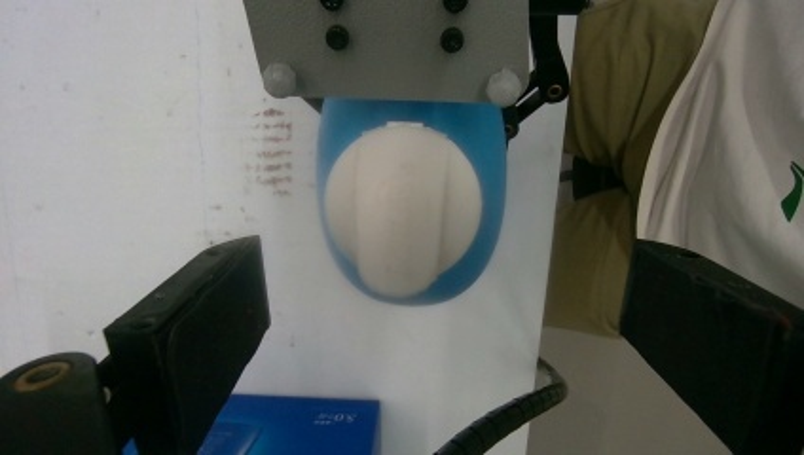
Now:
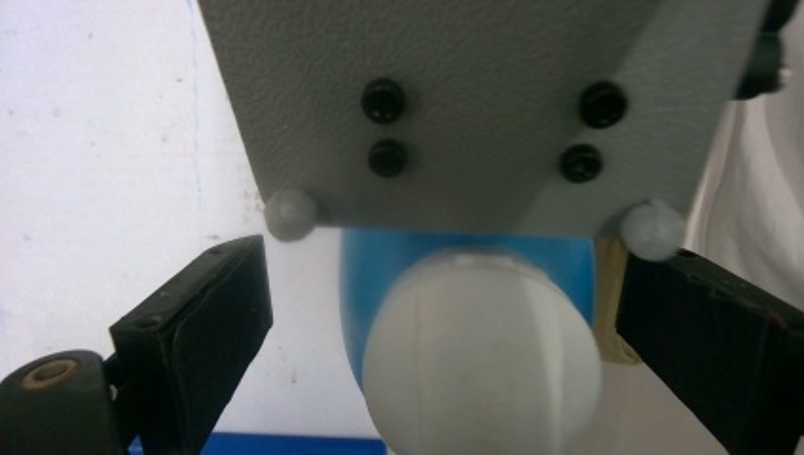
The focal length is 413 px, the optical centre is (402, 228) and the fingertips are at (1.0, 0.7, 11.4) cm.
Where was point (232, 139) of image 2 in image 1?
[234, 114]
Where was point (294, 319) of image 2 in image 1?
[292, 287]
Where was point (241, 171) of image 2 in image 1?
[242, 144]
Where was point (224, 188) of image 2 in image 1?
[226, 160]
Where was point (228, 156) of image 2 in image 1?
[230, 130]
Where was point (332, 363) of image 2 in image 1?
[328, 328]
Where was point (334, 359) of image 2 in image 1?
[330, 324]
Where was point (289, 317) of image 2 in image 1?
[287, 285]
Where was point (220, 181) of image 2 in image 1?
[223, 153]
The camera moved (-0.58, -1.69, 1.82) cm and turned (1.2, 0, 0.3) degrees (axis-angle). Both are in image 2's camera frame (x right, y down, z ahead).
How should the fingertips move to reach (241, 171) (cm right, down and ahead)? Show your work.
Same point in image 1: (242, 144)
Lens distortion: small
With the camera's turn undone = (242, 144) rotated by (-1.2, 0, -0.3) degrees = (242, 154)
Parallax in y = 154 - 171 = -17 px
Pixels from centre = 154 - 228 = -74 px
Depth = (focal length * move down - pixels from centre * move ahead) / parallax = (413 * (-1.69) - (-74) * 1.82) / (-17) = (-697.97 - (-134.68)) / (-17) = -563.29 / (-17) = 33.1 cm
Right of the camera = (x - centre x) * depth / focal length = (241 - 402) * 33.1 / 413 = -12.9 cm
Down from the camera = (y - centre y) * depth / focal length = (171 - 228) * 33.1 / 413 = -4.6 cm
Offset = (right, down, depth) - fingertips = (-12.9, -4.6, 33.1) - (1.0, 0.7, 11.4) = (-13.9, -5.3, 21.7) cm
Between the fingers? no
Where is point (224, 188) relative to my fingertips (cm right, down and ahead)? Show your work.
Same point in image 1: (226, 160)
Lens distortion: small
With the camera's turn undone = (226, 160) rotated by (-1.2, 0, -0.3) degrees = (226, 170)
Parallax in y = 170 - 188 = -18 px
Pixels from centre = 170 - 228 = -58 px
Depth = (focal length * move down - pixels from centre * move ahead) / parallax = (413 * (-1.69) - (-58) * 1.82) / (-18) = (-697.97 - (-105.56)) / (-18) = -592.41 / (-18) = 32.9 cm
Right of the camera = (x - centre x) * depth / focal length = (224 - 402) * 32.9 / 413 = -14.2 cm
Down from the camera = (y - centre y) * depth / focal length = (188 - 228) * 32.9 / 413 = -3.2 cm
Offset = (right, down, depth) - fingertips = (-14.2, -3.2, 32.9) - (1.0, 0.7, 11.4) = (-15.2, -3.9, 21.5) cm
Between the fingers? no
